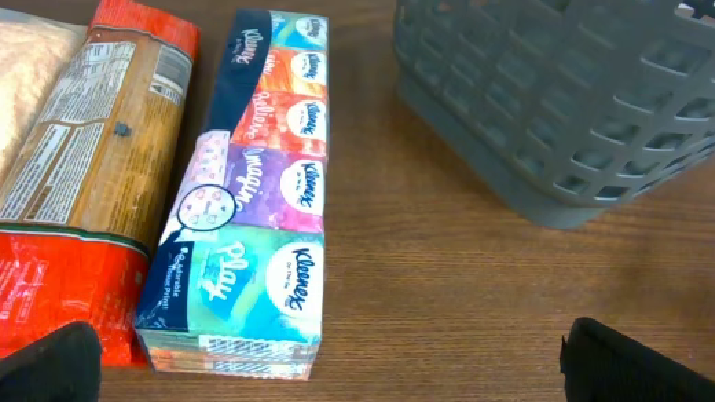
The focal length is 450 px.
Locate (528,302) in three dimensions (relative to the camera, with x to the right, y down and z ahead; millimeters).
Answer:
(102, 60, 271)

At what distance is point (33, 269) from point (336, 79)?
0.883 ft

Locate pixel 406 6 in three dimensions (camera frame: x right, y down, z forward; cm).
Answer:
(3.4, -13.8, 31.2)

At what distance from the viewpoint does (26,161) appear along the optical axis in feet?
0.762

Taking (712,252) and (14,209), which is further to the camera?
(712,252)

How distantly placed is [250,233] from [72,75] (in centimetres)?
19.2

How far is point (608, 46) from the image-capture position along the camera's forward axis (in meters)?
0.206

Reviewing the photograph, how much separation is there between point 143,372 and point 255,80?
176mm

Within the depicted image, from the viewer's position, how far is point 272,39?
31.3 centimetres

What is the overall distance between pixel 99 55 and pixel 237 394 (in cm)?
24.0

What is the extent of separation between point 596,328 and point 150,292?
15.9cm

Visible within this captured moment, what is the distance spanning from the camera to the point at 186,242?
192 mm

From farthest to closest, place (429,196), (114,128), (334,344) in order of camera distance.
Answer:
1. (429,196)
2. (114,128)
3. (334,344)

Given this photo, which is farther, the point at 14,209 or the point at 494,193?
the point at 494,193

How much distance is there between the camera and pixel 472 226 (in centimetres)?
30.3

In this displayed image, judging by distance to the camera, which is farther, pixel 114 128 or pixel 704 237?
pixel 704 237

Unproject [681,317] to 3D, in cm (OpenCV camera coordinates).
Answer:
(20.1, 7.2, 28.1)

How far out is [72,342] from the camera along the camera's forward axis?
0.085 m

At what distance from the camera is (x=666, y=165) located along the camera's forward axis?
259 millimetres

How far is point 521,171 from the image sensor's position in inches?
11.23

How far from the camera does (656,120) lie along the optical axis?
215mm

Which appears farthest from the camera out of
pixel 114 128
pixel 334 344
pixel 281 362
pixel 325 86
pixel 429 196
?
pixel 429 196

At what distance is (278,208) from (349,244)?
0.075 meters
